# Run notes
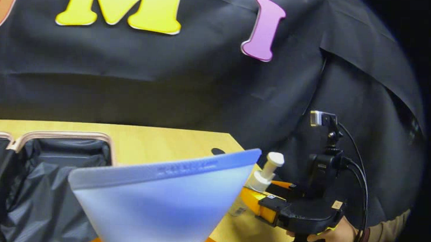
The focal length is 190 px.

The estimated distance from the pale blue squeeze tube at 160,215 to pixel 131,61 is 0.498 m.
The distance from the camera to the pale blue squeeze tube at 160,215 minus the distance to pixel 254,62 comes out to -0.583 m.
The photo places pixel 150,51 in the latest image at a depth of 0.459 m.
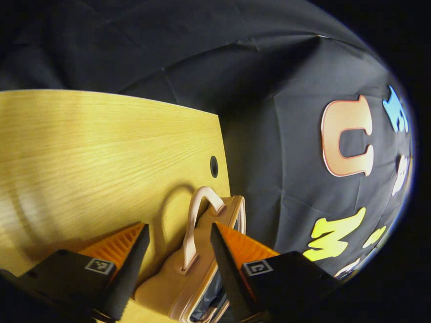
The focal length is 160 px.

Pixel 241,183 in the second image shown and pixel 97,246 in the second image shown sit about 0.441 m from each other.
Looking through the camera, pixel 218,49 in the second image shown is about 0.333 m away.
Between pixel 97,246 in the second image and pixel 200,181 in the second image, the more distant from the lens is pixel 200,181 in the second image.
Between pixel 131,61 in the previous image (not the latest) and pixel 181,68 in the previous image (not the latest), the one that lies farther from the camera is pixel 181,68 in the previous image (not the latest).
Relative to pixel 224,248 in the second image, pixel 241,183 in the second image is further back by 0.384 m.
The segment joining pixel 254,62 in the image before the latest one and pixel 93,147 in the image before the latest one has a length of 0.590 m.
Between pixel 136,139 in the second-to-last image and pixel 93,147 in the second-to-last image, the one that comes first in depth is pixel 93,147 in the second-to-last image.
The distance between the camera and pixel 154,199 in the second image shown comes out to 0.144 m.
